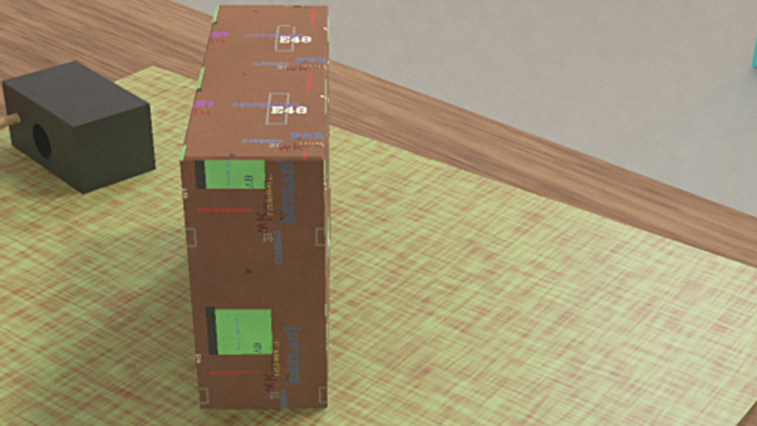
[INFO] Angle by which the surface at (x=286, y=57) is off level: 0°
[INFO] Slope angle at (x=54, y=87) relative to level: 0°
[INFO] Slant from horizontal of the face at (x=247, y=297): 90°
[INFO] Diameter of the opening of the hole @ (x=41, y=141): 1.6 cm
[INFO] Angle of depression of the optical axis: 29°
